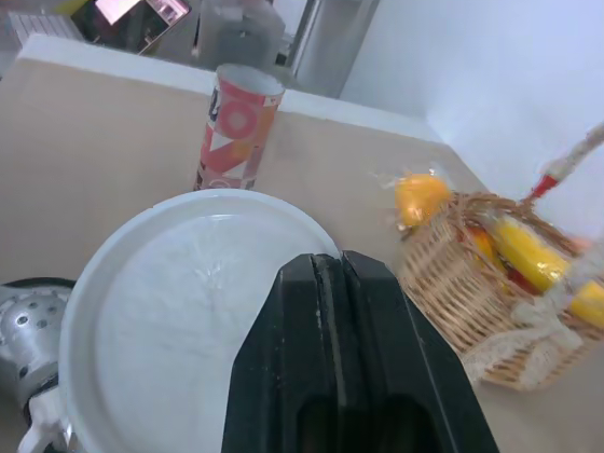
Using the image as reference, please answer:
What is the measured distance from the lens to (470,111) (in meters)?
0.812

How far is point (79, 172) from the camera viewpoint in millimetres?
454

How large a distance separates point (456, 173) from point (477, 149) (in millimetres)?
63

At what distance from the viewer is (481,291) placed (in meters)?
0.383

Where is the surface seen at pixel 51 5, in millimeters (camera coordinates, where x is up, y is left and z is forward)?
(526, 598, 992)

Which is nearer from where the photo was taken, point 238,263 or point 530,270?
point 238,263

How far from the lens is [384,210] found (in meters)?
0.590

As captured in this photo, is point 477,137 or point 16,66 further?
point 477,137

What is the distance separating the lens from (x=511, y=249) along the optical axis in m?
0.431

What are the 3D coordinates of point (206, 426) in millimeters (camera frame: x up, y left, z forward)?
(-47, 23, 99)

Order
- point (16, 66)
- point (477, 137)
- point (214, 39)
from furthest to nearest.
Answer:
1. point (214, 39)
2. point (477, 137)
3. point (16, 66)

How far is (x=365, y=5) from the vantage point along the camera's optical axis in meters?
1.113

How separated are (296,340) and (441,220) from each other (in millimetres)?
403

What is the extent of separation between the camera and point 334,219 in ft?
1.760

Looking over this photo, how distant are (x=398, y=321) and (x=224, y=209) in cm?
6.5

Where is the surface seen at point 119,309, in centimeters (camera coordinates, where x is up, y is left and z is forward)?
(-2.1, 4.7, 10.9)

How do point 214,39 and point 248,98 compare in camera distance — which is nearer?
point 248,98

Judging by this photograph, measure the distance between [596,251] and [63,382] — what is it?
34.8 centimetres

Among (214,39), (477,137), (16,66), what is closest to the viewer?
(16,66)

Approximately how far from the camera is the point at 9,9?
929mm

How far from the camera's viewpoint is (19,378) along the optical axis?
0.242 metres

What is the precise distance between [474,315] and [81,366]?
36.1cm

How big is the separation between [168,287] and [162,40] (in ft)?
3.597
